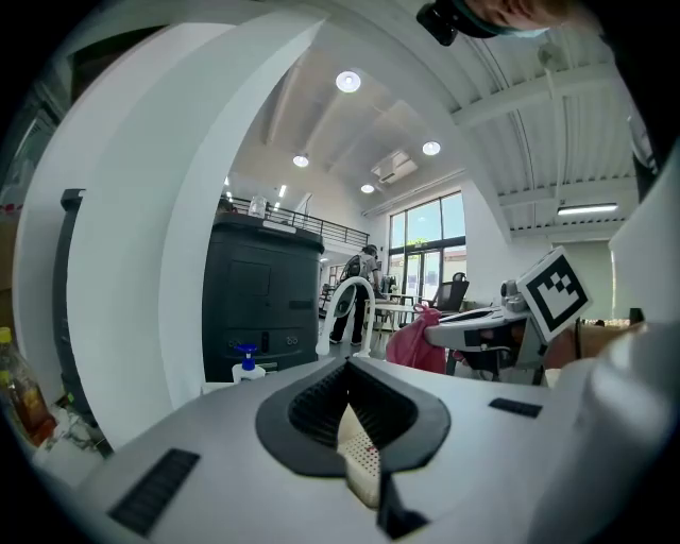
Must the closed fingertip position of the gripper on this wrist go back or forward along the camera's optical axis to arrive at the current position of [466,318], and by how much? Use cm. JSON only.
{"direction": "forward", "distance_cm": 8.1}

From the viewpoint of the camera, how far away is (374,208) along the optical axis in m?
6.46

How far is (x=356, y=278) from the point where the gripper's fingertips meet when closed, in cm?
28.7

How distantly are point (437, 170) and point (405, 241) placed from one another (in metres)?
2.82

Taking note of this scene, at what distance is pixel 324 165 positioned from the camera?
522.7 cm

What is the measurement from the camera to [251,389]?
5.8cm

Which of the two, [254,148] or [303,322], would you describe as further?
[254,148]

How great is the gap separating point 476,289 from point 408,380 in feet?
15.88

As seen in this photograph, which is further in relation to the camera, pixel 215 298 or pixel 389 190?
pixel 389 190

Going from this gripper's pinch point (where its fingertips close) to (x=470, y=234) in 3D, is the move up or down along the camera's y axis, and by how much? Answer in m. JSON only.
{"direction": "up", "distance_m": 1.206}

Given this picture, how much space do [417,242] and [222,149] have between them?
6.20 m

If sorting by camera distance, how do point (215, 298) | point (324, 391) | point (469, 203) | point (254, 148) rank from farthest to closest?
1. point (254, 148)
2. point (469, 203)
3. point (215, 298)
4. point (324, 391)

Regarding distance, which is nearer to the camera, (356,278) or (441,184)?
(356,278)

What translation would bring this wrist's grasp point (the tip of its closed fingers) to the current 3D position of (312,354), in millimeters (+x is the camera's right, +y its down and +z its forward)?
(-150, 319, 603)

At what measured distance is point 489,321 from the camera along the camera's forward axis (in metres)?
0.13

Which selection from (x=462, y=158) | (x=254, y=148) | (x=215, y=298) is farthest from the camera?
(x=254, y=148)

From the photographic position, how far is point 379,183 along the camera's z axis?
18.616 ft

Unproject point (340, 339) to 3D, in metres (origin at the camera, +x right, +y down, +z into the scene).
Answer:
(-0.036, 0.977, 2.376)

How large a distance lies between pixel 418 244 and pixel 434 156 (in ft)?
9.91

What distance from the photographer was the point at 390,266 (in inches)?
258.03

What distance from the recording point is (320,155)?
4.75 m

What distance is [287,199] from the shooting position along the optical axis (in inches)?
218.44

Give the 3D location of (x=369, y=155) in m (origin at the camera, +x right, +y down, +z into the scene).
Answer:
(0.867, -3.979, 4.540)

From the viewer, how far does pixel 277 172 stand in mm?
4864

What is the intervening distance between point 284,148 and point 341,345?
6.08 m

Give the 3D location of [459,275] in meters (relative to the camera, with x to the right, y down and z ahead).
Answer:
(1.639, -0.006, 1.975)

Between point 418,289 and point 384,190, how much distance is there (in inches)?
164.82
